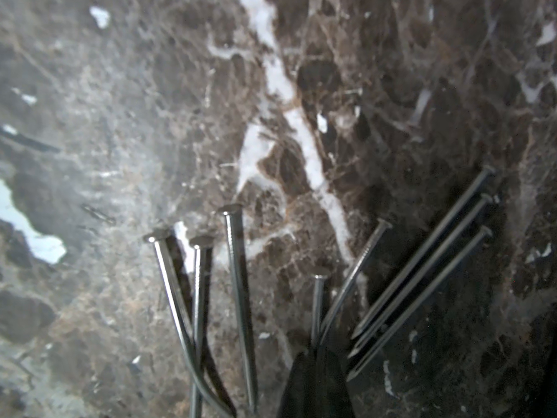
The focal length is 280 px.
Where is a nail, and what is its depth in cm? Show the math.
Pixel: (383, 225)
Edge pixels: (317, 345), (386, 221)
Apparent span = √((386 - 317)² + (345 - 221)²) = 142 px
Actual span ≈ 4.9 cm
Depth = focal length × actual span / apparent span = 280 × 4.9 / 142 = 9.7 cm
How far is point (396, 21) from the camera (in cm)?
8.4
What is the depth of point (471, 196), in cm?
10.3
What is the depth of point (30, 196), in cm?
7.6
